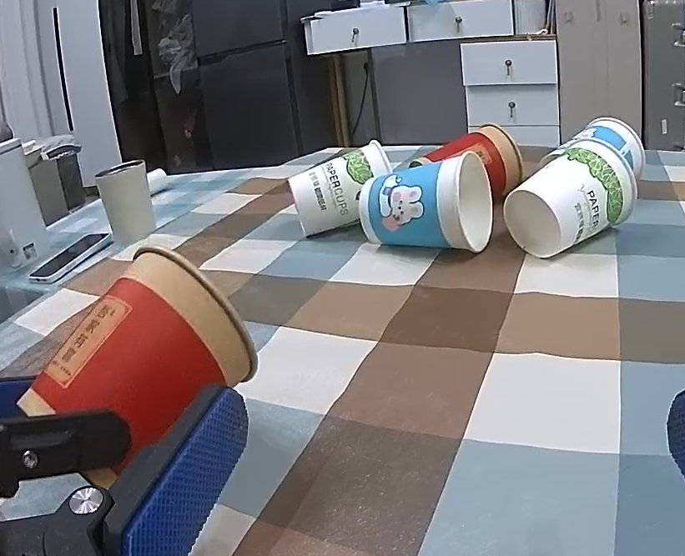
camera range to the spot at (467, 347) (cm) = 28.2
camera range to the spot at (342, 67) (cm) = 244.1
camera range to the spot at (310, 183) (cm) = 45.8
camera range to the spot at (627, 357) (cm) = 24.3
